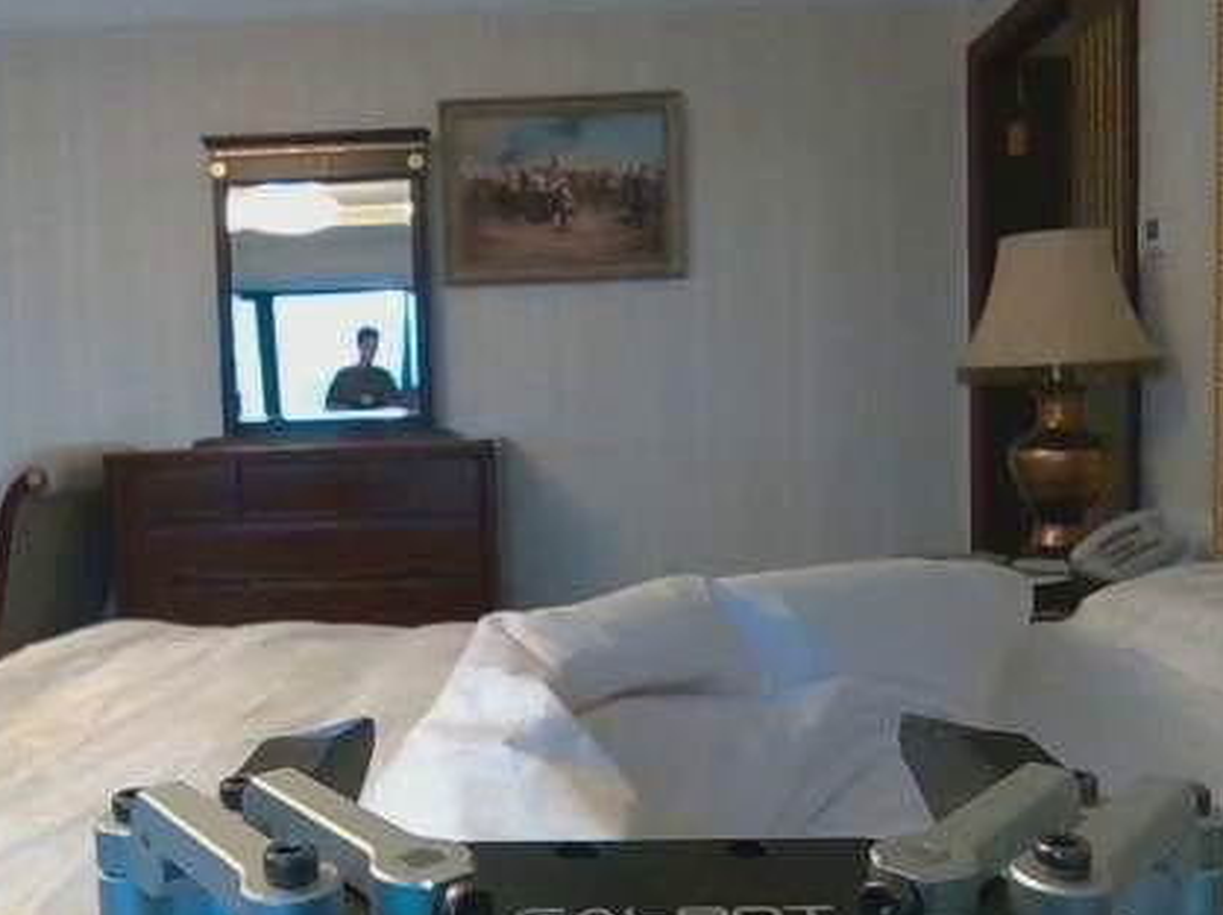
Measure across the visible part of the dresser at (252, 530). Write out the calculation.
Real span ≈ 112.5 cm
Endpoints: (115, 530), (497, 530)
Span in pixels = 497 - 115 = 382 px
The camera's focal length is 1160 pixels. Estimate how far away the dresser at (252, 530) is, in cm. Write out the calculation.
Depth = focal length · real span / span in pixels = 1160 · 112.5 / 382 = 341.6 cm
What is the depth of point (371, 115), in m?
3.790
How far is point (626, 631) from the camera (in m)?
0.698
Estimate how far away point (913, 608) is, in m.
1.046
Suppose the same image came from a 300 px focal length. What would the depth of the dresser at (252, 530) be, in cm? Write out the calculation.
Depth = focal length · real span / span in pixels = 300 · 112.5 / 382 = 88.4 cm
